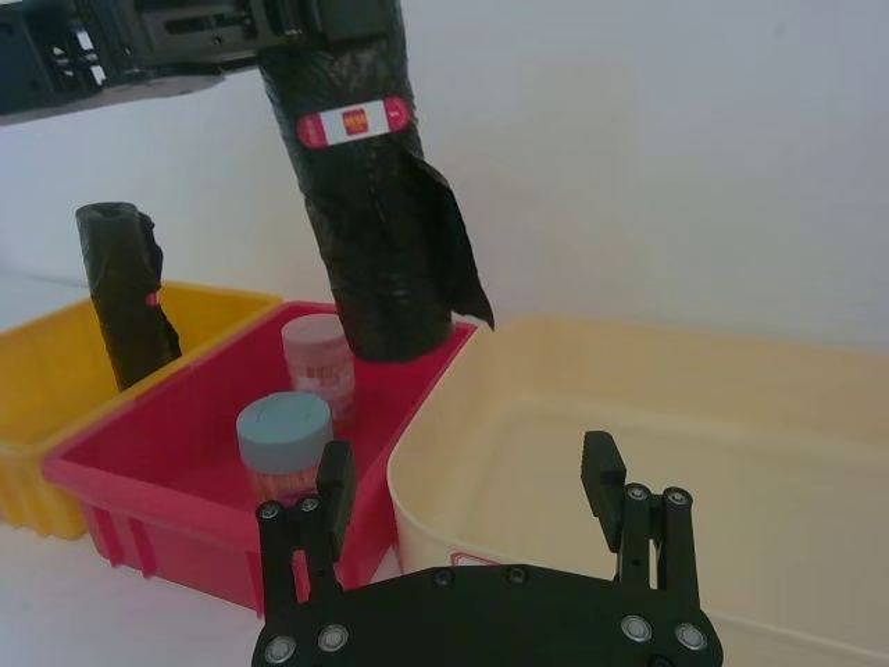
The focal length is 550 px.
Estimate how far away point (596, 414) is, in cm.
44.2
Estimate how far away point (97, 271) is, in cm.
40.1
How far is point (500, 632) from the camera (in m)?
0.100
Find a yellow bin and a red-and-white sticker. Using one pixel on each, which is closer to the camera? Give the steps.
Yellow bin: at (57, 388), depth ≈ 44.7 cm
Red-and-white sticker: at (371, 118), depth ≈ 17.0 cm
Compare the depths: 17.0 < 44.7
Answer: red-and-white sticker
